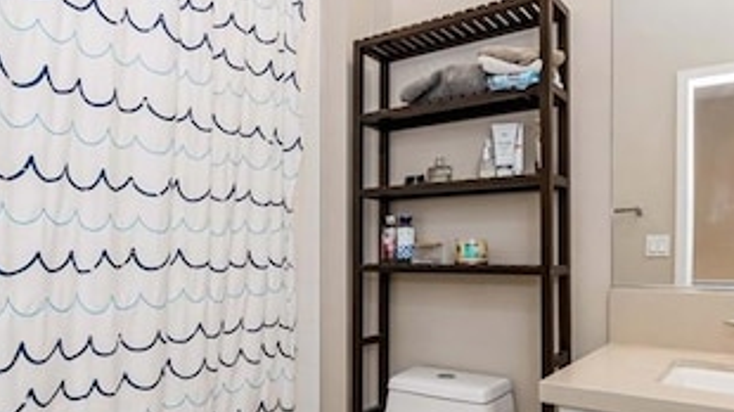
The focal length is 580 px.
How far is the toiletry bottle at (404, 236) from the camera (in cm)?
188.9
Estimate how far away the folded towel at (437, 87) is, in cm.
176.4
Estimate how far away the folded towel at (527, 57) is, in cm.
164.5
